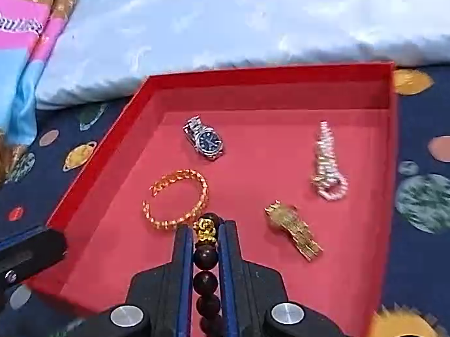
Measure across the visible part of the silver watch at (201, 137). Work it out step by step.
Real span: about 4.4 cm
Edge pixels: (187, 121), (219, 156)
Apparent span = sqrt((219 - 187)^2 + (156 - 121)^2) = 47 px
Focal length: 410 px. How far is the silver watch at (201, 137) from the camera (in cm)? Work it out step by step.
Depth = focal length * real span / apparent span = 410 * 4.4 / 47 = 38.4 cm
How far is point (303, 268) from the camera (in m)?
0.25
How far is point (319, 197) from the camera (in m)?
0.29
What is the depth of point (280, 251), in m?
0.27
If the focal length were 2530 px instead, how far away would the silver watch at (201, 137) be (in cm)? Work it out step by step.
Depth = focal length * real span / apparent span = 2530 * 4.4 / 47 = 236.9 cm
